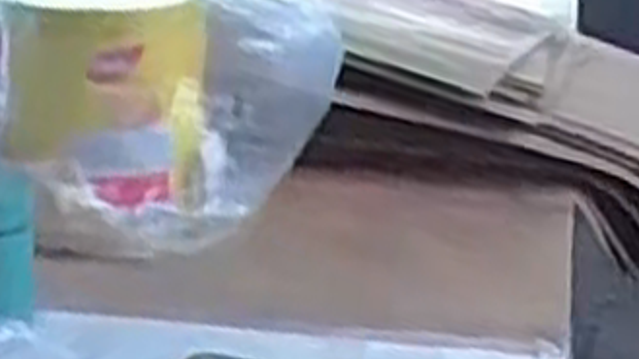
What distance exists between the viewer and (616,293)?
1369mm

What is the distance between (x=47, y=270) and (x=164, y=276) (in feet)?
0.25

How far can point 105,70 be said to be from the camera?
106.0 cm

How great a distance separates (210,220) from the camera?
1.07 metres

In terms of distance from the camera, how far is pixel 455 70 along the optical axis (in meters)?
1.30

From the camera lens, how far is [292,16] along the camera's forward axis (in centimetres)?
112.6

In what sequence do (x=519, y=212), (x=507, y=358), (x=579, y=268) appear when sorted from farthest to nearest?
1. (x=579, y=268)
2. (x=519, y=212)
3. (x=507, y=358)

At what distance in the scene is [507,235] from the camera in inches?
47.57

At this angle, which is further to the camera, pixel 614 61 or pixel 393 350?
pixel 614 61

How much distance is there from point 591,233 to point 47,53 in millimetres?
486

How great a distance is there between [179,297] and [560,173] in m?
0.34

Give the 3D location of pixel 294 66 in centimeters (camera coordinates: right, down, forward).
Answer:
(-1.8, -8.2, 114.8)

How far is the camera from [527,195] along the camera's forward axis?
1.22 meters

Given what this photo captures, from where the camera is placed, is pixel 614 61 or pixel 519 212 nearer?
pixel 519 212

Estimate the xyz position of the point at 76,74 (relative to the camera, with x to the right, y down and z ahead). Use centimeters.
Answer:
(-16.3, -7.0, 106.4)

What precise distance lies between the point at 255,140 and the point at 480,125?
232 mm

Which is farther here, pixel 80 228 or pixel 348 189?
pixel 348 189

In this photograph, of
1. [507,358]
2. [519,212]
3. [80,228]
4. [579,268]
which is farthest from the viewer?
[579,268]

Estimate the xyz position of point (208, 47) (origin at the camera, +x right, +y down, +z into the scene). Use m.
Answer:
(-0.075, -0.089, 1.065)

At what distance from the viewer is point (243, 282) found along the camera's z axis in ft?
3.54

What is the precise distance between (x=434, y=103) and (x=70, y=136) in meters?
0.31

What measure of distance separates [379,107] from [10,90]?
1.047ft

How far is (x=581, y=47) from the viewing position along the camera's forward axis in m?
1.71
